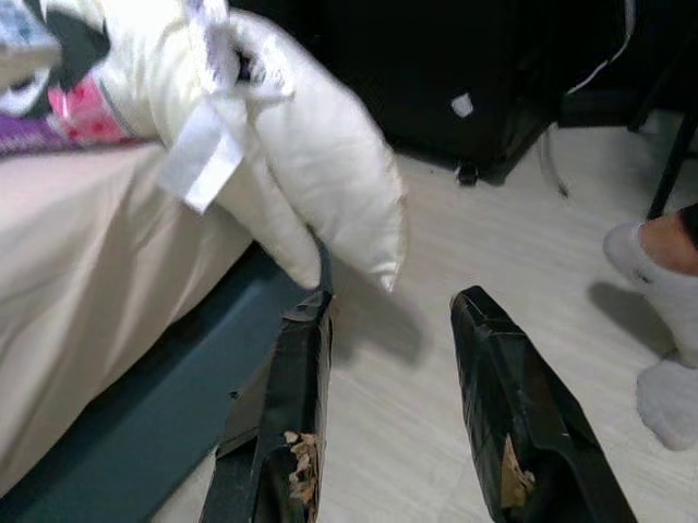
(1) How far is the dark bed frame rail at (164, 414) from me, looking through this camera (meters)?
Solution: 0.500 m
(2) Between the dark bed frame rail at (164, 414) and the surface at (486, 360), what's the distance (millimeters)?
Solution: 511 mm
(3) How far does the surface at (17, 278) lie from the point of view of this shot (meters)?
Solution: 0.322 m
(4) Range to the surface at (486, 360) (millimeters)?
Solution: 77 mm
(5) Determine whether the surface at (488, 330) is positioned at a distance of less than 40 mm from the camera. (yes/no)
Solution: no
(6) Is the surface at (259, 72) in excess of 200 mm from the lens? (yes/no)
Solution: yes
